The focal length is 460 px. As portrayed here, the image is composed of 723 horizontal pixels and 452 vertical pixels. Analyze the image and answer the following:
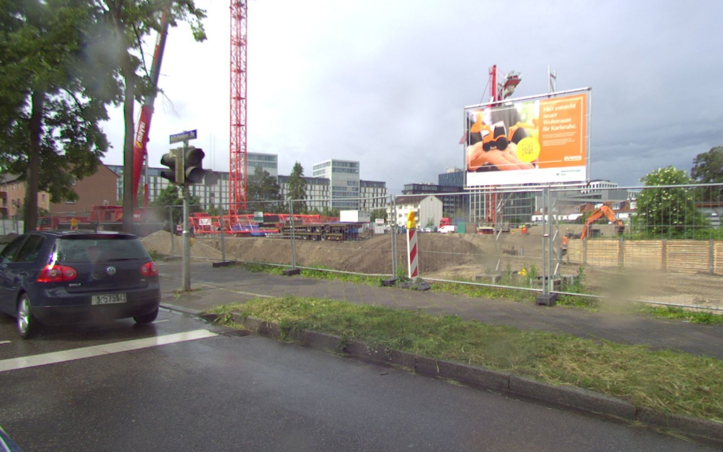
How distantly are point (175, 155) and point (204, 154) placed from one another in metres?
0.59

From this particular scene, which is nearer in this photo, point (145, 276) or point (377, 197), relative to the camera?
point (145, 276)

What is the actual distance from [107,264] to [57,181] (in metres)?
17.3

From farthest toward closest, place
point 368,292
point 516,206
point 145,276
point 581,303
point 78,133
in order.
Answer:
point 78,133 → point 368,292 → point 516,206 → point 581,303 → point 145,276

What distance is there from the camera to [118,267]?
5892mm

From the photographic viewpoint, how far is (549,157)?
1061cm

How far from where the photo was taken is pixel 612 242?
1511 inches

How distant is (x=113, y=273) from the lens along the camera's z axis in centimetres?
588

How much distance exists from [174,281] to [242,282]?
4.92 m

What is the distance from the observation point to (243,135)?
7928 cm

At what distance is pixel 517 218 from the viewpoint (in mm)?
8502

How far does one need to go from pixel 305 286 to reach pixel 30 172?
1386cm

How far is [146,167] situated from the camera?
204 feet

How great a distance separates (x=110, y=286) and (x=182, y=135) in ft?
16.2

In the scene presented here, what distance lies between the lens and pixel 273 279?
11.4 metres

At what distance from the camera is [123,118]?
1221 cm

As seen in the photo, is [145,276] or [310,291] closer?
[145,276]

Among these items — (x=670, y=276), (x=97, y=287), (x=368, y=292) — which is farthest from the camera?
(x=670, y=276)

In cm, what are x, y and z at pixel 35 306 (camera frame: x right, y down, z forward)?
(-423, 102, 614)

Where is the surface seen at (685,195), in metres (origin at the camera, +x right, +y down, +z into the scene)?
(25.88, -2.38, 36.17)

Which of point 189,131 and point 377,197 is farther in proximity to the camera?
point 377,197

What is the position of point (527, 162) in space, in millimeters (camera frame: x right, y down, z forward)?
(3967, -1479, 10916)

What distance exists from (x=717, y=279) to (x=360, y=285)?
32.4 meters
